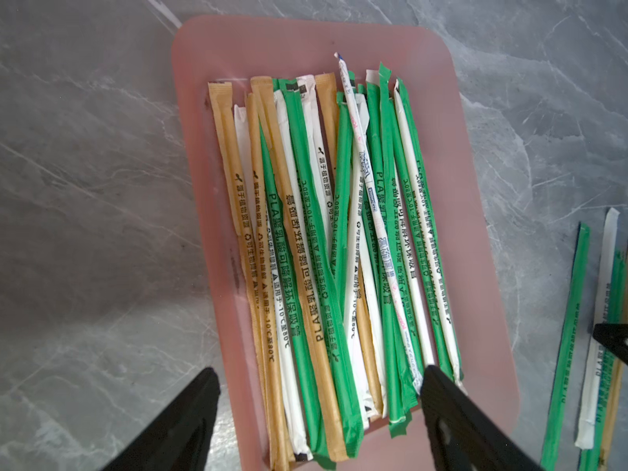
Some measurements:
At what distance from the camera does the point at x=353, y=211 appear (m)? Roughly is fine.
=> I'd estimate 0.18 metres.
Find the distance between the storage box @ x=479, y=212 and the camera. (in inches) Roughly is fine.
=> About 7 inches from the camera.
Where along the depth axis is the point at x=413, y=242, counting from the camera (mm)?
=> 207 millimetres or so.
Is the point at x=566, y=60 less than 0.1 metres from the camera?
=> No
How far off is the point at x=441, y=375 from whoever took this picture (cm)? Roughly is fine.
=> I'd say 9 centimetres.
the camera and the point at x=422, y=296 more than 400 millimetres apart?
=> No
